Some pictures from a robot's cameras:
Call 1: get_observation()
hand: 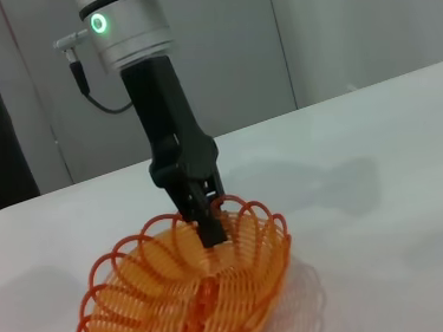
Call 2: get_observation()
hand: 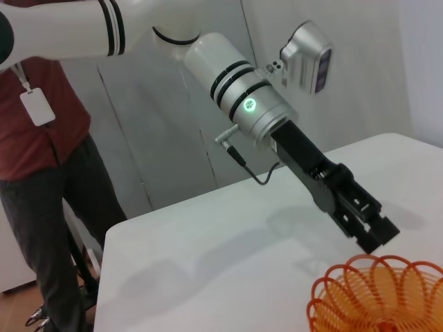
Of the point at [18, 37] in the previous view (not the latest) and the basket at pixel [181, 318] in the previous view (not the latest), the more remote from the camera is the point at [18, 37] in the previous view (not the latest).
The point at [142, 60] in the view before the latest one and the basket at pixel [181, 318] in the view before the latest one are 177 millimeters apart.
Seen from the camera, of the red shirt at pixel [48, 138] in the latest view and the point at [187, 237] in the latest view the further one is the red shirt at pixel [48, 138] in the latest view.
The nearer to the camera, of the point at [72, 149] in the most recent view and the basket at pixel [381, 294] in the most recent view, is the basket at pixel [381, 294] in the most recent view.
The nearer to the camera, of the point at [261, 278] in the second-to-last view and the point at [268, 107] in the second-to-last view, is the point at [261, 278] in the second-to-last view.
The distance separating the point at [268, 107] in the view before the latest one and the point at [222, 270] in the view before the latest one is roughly 1820 millimeters.
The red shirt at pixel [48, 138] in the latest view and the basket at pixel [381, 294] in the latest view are 1018 millimeters apart.
